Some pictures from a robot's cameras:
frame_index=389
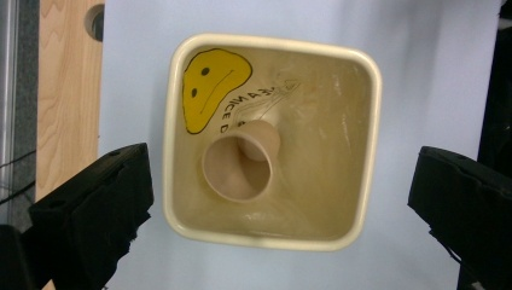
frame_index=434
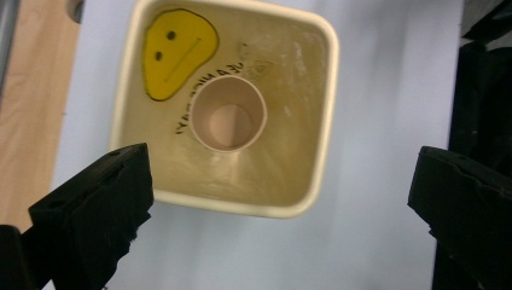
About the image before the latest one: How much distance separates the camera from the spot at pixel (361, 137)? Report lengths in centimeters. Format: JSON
{"estimate_cm": 20.1}
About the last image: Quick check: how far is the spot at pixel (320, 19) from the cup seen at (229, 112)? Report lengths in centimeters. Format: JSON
{"estimate_cm": 15.8}
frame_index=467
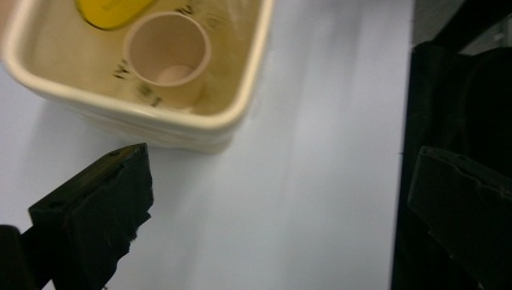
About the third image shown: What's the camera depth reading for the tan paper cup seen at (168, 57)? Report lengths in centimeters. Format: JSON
{"estimate_cm": 29.0}
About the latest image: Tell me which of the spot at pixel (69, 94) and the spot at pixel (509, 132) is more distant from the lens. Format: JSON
{"estimate": "spot at pixel (509, 132)"}
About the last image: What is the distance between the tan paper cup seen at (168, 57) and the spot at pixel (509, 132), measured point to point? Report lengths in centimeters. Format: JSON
{"estimate_cm": 39.2}
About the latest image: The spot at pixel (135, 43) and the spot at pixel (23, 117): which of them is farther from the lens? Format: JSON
{"estimate": "spot at pixel (23, 117)"}
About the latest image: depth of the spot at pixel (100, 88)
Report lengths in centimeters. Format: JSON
{"estimate_cm": 24.6}
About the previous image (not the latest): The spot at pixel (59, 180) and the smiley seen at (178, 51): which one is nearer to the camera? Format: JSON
{"estimate": "smiley seen at (178, 51)"}
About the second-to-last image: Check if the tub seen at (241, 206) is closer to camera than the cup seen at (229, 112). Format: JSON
{"estimate": true}
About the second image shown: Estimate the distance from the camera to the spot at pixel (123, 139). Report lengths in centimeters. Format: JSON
{"estimate_cm": 19.2}
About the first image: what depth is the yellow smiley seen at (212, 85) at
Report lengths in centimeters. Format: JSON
{"estimate_cm": 23.8}
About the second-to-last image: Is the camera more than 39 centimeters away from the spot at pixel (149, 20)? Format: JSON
{"estimate": false}
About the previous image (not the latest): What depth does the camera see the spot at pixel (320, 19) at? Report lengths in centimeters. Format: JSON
{"estimate_cm": 19.3}
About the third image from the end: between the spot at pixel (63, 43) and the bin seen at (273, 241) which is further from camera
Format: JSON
{"estimate": "spot at pixel (63, 43)"}
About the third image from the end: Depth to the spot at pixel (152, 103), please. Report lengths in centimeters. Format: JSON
{"estimate_cm": 33.9}
